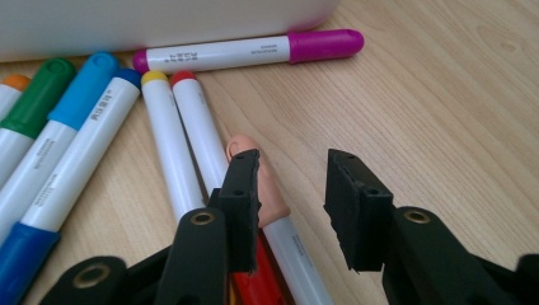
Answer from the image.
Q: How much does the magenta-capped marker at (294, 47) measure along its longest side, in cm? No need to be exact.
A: Around 13 centimetres long.
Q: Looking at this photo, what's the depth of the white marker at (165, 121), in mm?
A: About 141 millimetres.
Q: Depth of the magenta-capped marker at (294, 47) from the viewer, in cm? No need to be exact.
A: About 16 centimetres from the camera.
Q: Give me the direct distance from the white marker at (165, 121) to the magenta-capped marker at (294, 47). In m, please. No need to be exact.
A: Best guess: 0.08 metres.
